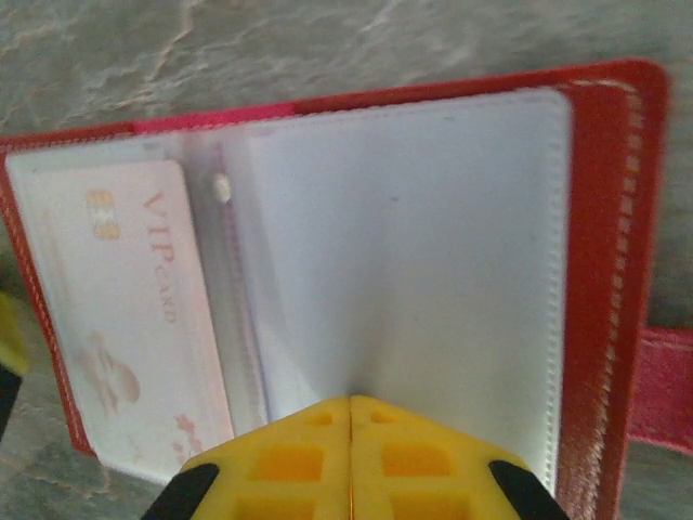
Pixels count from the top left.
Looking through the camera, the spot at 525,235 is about 7.2 cm away.
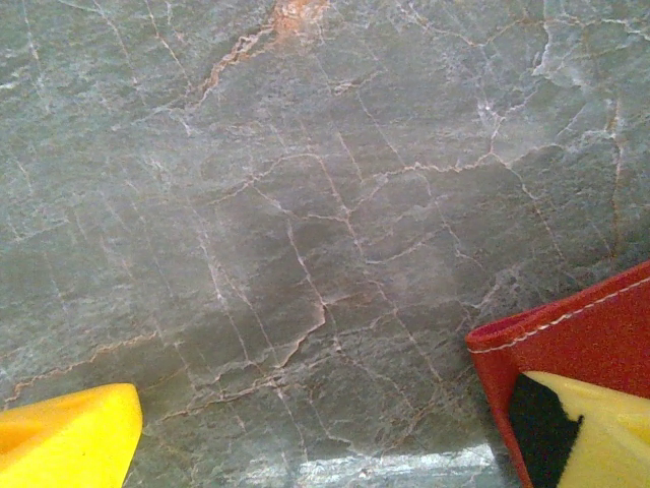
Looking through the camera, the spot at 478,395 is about 10.3 cm away.
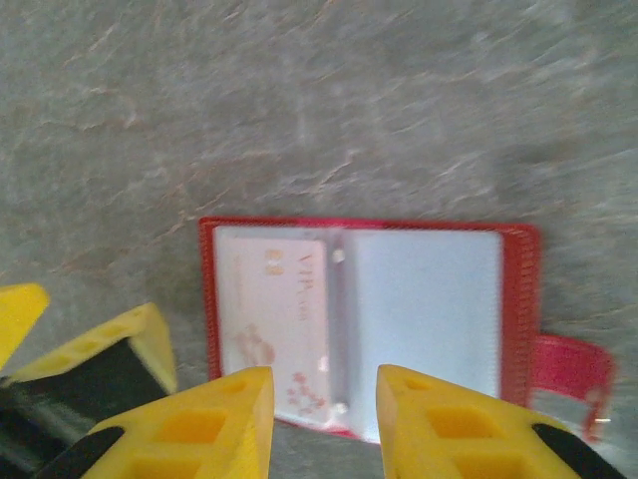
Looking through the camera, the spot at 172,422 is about 6.9 cm away.
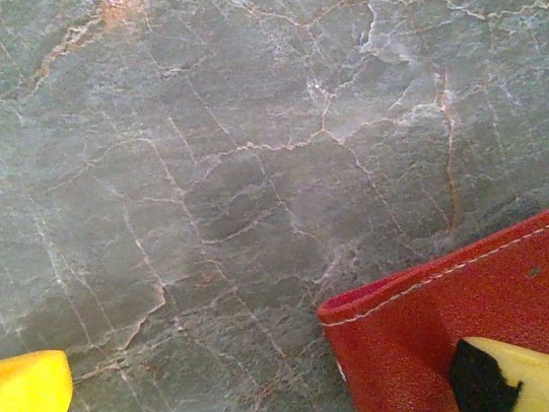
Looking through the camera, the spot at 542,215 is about 9.6 cm away.
